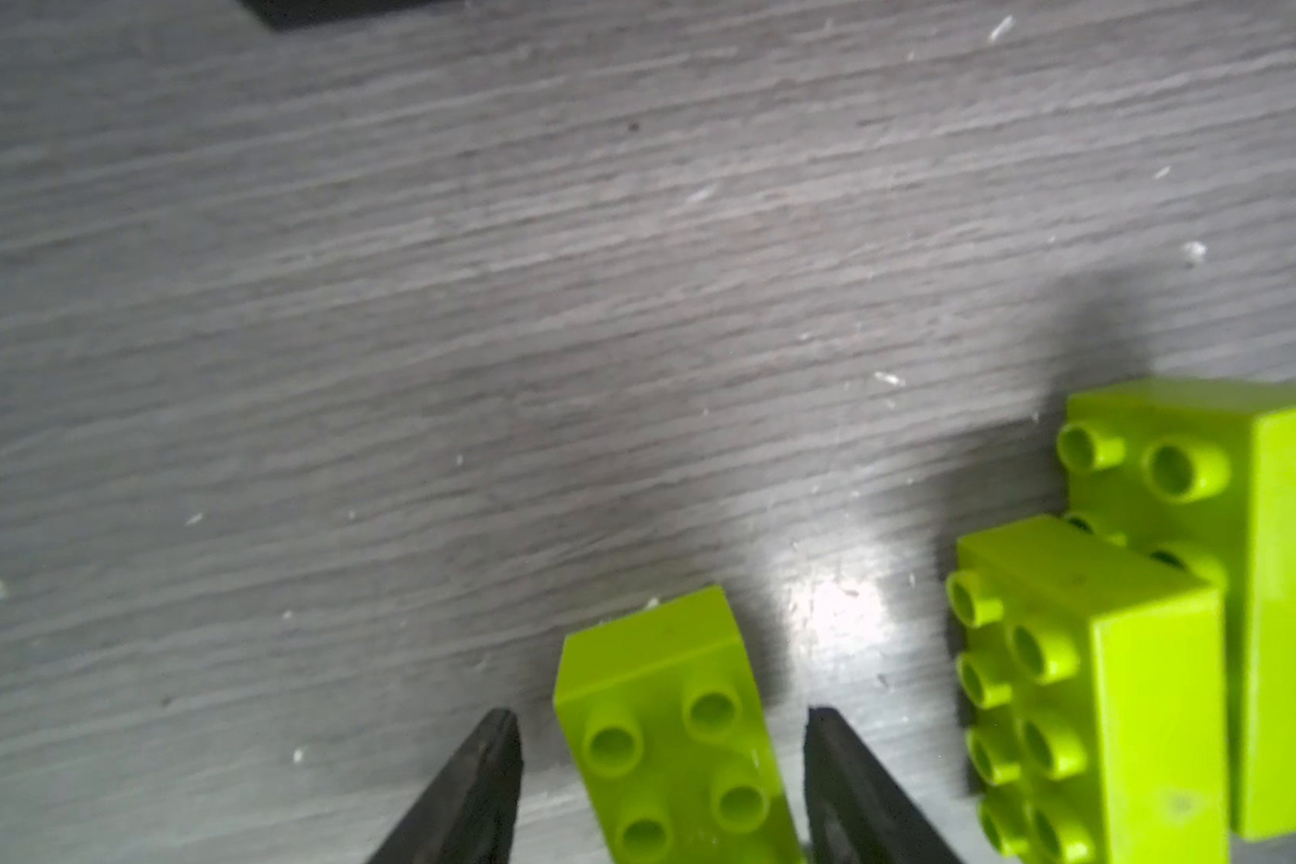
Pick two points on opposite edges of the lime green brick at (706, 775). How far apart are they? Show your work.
Real span ≈ 2.9 cm
Edge pixels: (594, 809), (775, 756)
Span in pixels = √((775 − 594)² + (809 − 756)²) = 189 px
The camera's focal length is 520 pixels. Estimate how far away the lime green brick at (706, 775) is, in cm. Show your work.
Depth = focal length × real span / span in pixels = 520 × 2.9 / 189 = 8.0 cm
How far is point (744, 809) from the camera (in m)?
0.081
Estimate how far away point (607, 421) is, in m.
0.094
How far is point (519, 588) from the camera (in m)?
0.099
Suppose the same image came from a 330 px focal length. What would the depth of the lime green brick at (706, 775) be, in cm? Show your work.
Depth = focal length × real span / span in pixels = 330 × 2.9 / 189 = 5.1 cm
